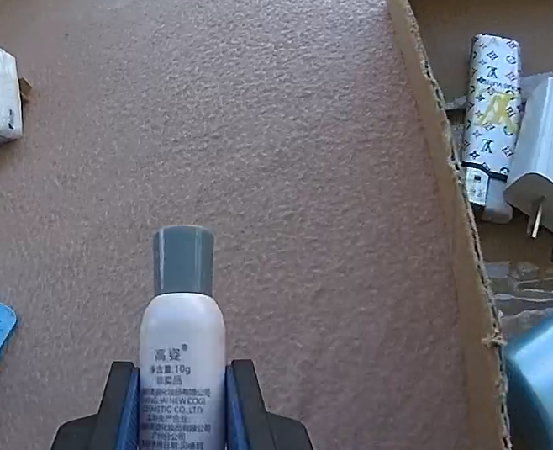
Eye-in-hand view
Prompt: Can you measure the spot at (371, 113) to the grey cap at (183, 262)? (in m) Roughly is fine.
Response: 0.13 metres

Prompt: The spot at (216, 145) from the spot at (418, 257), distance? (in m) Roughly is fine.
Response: 0.10 metres

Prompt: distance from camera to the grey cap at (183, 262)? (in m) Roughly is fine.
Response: 0.12 metres

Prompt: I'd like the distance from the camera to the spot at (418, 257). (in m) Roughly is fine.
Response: 0.19 metres

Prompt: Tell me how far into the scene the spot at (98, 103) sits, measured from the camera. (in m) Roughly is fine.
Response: 0.26 metres

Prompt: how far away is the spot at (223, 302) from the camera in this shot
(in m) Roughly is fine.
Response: 0.20 metres

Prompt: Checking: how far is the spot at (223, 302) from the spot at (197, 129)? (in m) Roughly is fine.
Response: 0.09 metres

